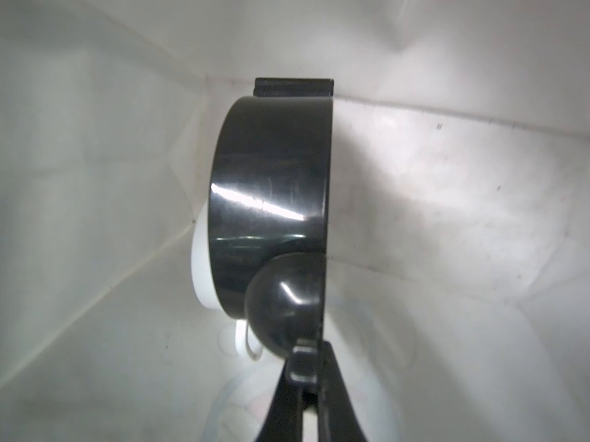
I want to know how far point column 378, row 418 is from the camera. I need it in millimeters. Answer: 213
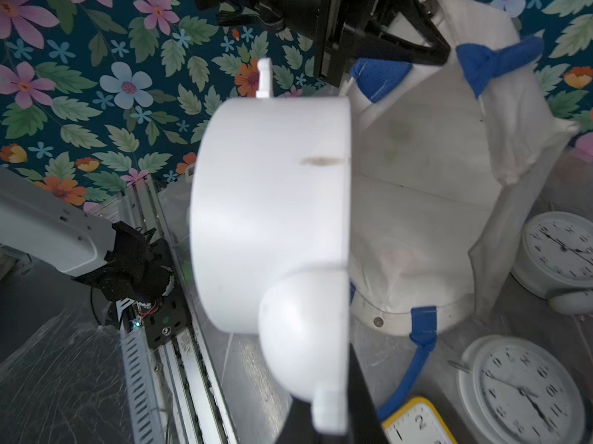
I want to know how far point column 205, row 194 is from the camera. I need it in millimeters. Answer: 69
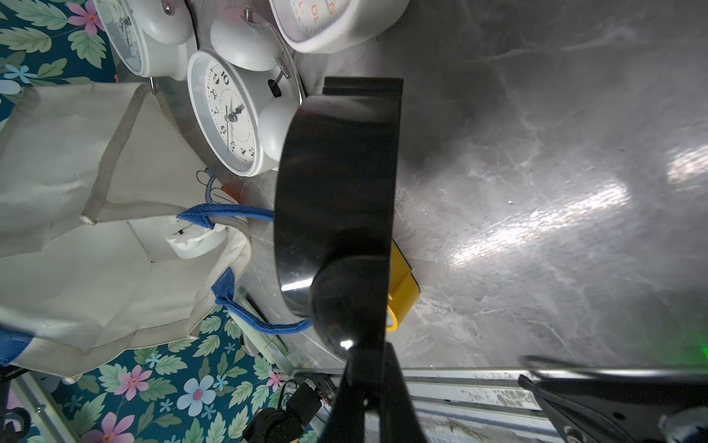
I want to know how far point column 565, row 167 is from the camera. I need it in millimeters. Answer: 133
